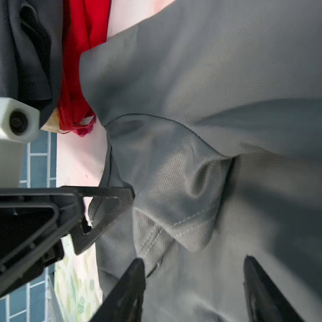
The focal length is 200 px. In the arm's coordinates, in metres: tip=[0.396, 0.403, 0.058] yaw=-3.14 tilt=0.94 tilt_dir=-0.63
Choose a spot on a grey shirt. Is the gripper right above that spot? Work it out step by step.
Grey shirt: at (172, 214)
Going straight down, the gripper lands at: (234, 244)
Offset right in the image ~ -0.029 m
Offset up in the image ~ 0.016 m
Image right, in the arm's axes = (cos(yaw), sin(yaw)) = (cos(-3.14), sin(-3.14)) = (-1.000, -0.002)
Image up, in the arm's axes = (-sin(yaw), cos(yaw)) = (0.002, -1.000)
Move = offset right * image right + offset up * image up = -0.029 * (-1.000, -0.002) + 0.016 * (0.002, -1.000) = (0.029, -0.016) m
Goal = tip + move = (0.396, 0.403) + (0.029, -0.016) = (0.425, 0.387) m
Distance to move = sqrt(0.029**2 + (-0.016)**2) = 0.033 m
Lined up (within 0.02 m)? 0.033 >= 0.02, so no
